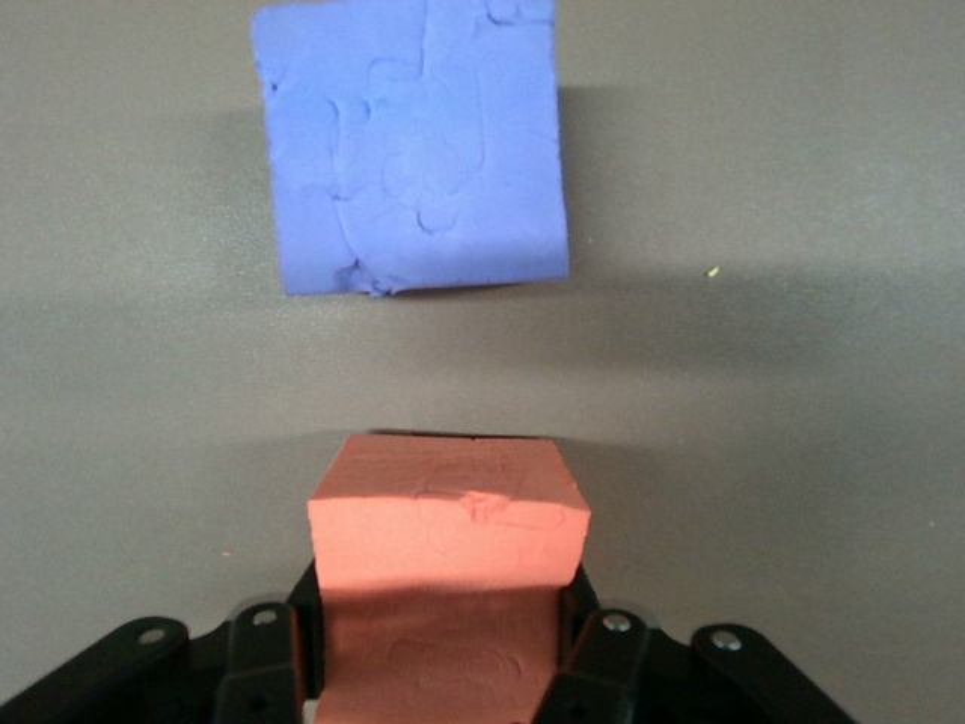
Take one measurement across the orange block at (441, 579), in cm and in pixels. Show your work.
Real span: about 5.7 cm
Edge pixels: (318, 579), (570, 579)
Span in the image = 570 - 318 = 252 px
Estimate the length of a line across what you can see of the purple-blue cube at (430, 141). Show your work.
Real span: about 6.0 cm
Edge pixels: (268, 152), (559, 134)
Span in the image = sqrt((559 - 268)^2 + (152 - 134)^2) = 292 px
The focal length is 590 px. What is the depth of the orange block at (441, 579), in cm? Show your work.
Distance = focal length * real span / span in the image = 590 * 5.7 / 252 = 13.3 cm
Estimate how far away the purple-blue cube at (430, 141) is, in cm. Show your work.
Distance = focal length * real span / span in the image = 590 * 6.0 / 292 = 12.1 cm
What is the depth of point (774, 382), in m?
0.184
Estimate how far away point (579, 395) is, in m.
0.187
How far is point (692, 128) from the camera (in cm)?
17.4
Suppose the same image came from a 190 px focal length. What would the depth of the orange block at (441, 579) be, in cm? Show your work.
Distance = focal length * real span / span in the image = 190 * 5.7 / 252 = 4.3 cm
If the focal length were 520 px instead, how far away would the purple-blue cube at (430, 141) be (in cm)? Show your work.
Distance = focal length * real span / span in the image = 520 * 6.0 / 292 = 10.7 cm
